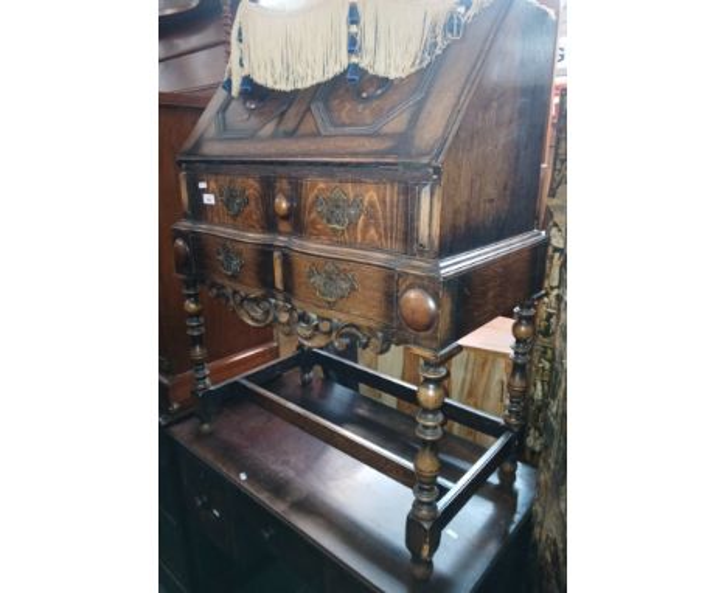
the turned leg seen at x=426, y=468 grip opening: 0.05 metres
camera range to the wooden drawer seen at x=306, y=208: 1.40 metres
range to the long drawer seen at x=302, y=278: 1.45 metres
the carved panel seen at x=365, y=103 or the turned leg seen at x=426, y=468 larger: the turned leg
